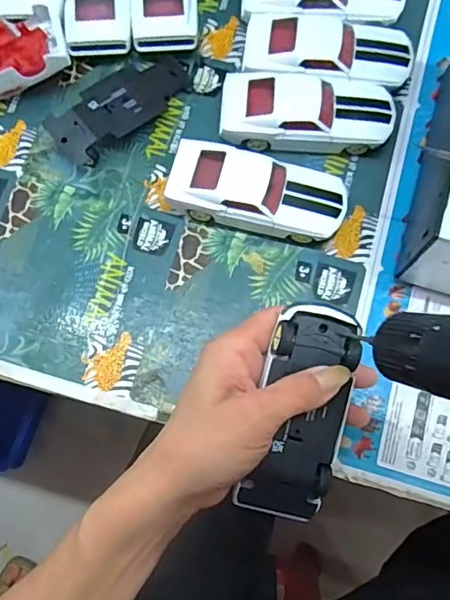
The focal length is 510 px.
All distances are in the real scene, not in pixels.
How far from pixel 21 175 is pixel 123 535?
0.930 ft

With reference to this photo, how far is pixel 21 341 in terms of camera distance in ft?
1.21

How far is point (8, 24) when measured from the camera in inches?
16.11

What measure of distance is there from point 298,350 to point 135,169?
20.4 centimetres

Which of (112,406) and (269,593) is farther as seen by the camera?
(269,593)

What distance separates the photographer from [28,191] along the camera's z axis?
40.4cm

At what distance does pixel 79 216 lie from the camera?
398 mm

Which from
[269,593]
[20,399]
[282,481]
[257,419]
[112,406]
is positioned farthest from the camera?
[20,399]

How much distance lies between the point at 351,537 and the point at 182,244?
78.1 centimetres

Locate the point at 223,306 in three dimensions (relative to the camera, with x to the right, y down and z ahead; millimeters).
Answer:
(-2, 5, 379)

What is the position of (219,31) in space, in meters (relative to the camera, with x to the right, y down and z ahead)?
(-0.005, -0.229, 0.449)

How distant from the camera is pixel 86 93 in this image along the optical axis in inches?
15.87

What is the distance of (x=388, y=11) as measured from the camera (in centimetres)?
43.2

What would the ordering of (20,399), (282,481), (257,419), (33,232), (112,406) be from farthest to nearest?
(20,399), (33,232), (112,406), (282,481), (257,419)

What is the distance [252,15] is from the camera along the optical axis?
42.0 cm

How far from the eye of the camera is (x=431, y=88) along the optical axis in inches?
17.13

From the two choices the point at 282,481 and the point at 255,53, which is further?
the point at 255,53

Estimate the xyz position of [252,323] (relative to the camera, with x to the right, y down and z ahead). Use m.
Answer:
(0.016, 0.014, 0.312)

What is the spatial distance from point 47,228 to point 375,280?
9.92 inches

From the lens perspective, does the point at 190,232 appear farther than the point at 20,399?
No

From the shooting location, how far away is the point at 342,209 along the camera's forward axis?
0.38 metres

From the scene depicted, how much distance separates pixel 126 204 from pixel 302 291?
0.15 meters

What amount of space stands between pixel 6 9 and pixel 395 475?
46.2 centimetres
